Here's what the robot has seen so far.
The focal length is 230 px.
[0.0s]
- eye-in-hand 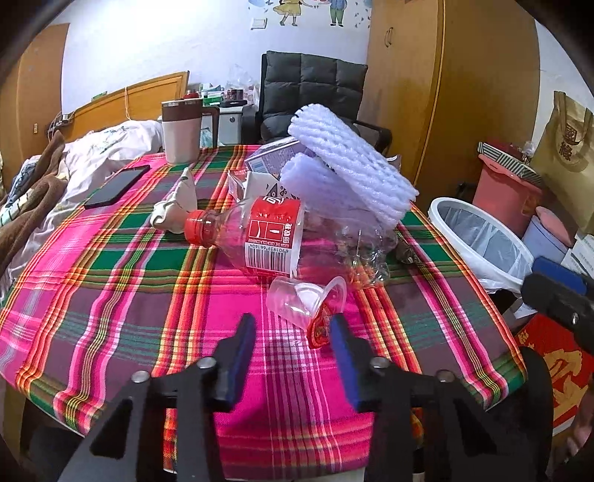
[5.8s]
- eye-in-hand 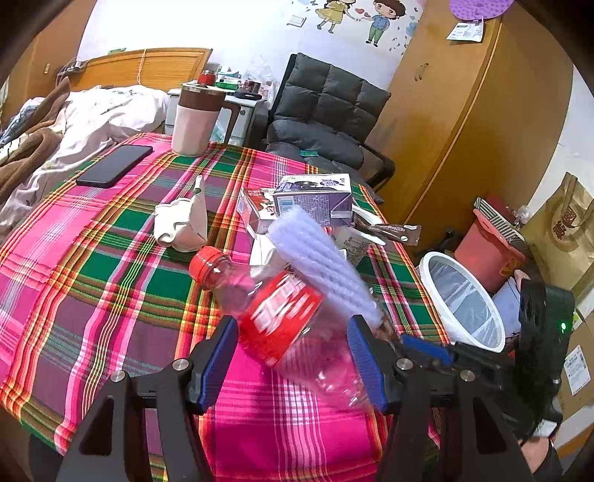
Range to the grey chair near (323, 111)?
0.764 meters.

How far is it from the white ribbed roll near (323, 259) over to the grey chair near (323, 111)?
0.858 meters.

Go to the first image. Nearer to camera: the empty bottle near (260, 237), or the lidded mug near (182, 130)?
The empty bottle.

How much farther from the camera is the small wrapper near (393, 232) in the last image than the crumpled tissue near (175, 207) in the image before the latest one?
0.028 meters.

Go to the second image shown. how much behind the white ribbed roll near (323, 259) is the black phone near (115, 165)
0.112 meters.

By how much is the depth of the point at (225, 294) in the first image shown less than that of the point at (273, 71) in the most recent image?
0.735 meters.

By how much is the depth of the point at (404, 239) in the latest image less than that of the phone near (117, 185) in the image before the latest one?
0.094 meters.

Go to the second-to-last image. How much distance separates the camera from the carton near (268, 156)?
0.197 meters.

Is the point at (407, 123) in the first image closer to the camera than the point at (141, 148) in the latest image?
No.

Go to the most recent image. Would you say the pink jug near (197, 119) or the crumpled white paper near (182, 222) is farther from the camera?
The pink jug.

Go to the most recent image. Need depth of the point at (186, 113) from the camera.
0.298 meters.

